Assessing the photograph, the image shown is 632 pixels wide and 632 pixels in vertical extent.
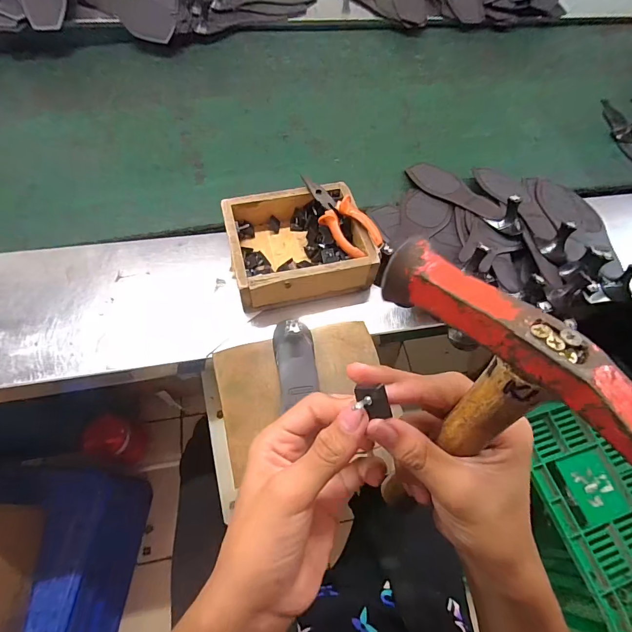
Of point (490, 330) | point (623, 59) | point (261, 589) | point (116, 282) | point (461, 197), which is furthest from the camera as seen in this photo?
point (623, 59)

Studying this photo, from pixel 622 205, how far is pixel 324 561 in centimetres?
74.7

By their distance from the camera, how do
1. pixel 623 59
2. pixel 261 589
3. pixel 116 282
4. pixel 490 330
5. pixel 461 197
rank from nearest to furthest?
1. pixel 490 330
2. pixel 261 589
3. pixel 116 282
4. pixel 461 197
5. pixel 623 59

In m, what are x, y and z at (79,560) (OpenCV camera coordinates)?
(-0.490, 0.508, 0.773)

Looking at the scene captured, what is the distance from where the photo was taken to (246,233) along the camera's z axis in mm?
539

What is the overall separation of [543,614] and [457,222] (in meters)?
0.473

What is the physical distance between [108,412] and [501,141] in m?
1.131

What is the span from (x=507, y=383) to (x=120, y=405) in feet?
3.573

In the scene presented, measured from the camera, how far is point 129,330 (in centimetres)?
47.4

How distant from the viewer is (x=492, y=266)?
1.647ft

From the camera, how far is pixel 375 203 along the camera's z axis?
61.4cm

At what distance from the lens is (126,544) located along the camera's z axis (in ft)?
2.981

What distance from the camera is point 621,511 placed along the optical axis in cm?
61.9

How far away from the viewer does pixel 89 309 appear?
0.477 metres

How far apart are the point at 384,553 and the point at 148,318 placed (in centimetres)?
44.1

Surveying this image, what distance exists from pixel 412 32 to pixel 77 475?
4.464ft

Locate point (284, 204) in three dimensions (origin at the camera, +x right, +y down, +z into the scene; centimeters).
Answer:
(-4.5, -15.9, 52.8)

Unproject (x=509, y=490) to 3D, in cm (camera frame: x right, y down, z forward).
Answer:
(10.7, 9.6, 20.5)

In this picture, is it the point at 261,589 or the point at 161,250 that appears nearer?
the point at 261,589

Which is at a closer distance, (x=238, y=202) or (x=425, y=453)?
(x=425, y=453)

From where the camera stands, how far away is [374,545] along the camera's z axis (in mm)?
516

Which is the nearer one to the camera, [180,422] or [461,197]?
[461,197]

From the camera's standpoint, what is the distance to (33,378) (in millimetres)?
431
